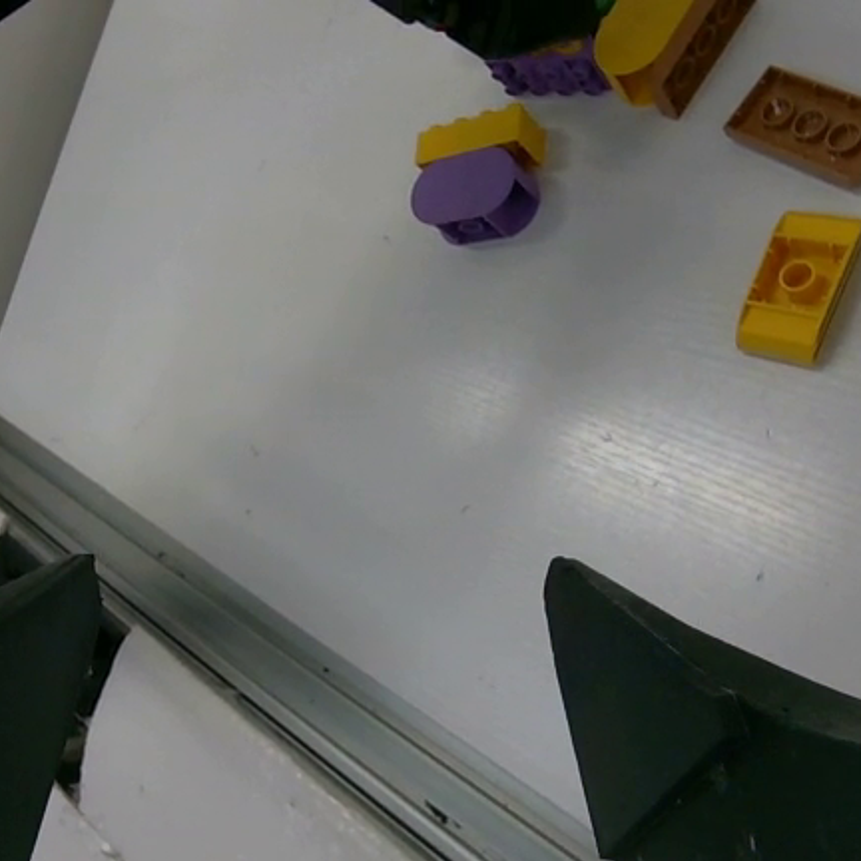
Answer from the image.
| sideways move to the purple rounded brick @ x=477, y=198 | right 7 centimeters |
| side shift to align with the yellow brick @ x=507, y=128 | right 8 centimeters |
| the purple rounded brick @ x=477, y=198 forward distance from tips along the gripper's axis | 29 centimeters |
